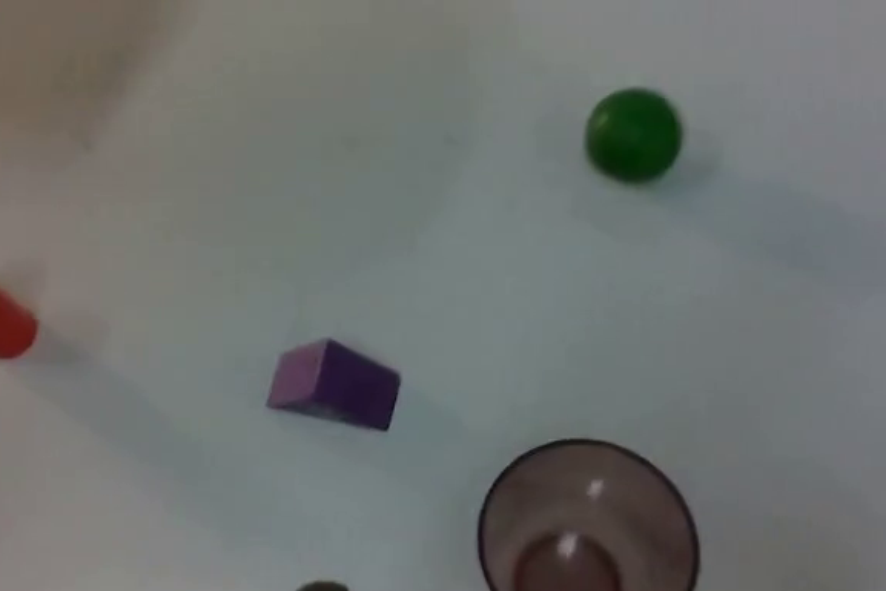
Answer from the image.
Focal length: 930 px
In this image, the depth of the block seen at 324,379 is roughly 40.3 centimetres.
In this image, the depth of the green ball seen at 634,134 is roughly 43.1 centimetres.
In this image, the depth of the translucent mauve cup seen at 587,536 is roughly 38.9 centimetres.
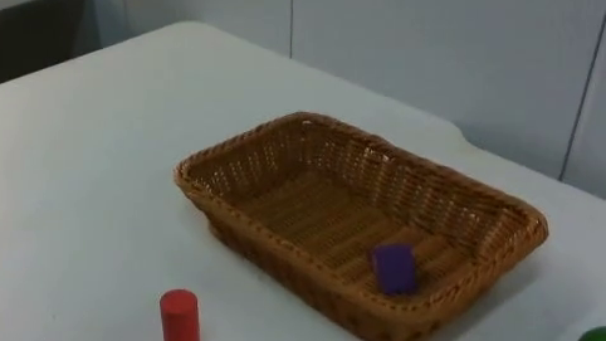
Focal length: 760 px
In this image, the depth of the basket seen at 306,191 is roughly 78.7 centimetres.
